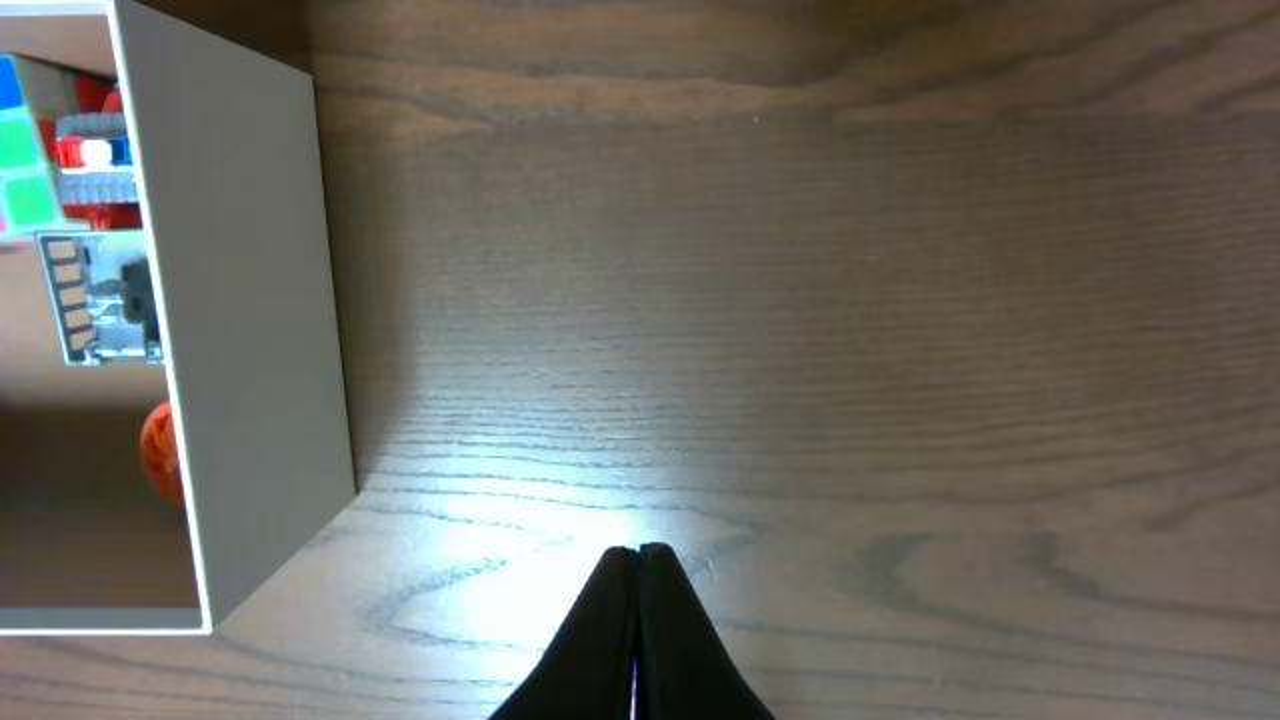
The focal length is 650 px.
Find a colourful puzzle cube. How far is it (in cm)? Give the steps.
Position in the image: (47, 91)
Opposite edges: (55, 66), (55, 228)
Size in pixels = 228 − 66 = 162 px
Physical size ≈ 5.6 cm
Depth = focal length × physical size ÷ size in pixels = 650 × 5.6 ÷ 162 = 22.5 cm
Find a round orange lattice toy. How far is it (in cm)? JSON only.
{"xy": [163, 467], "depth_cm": 29.3}
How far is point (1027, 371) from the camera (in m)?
0.277
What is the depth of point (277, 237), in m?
0.239
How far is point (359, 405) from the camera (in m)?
0.292
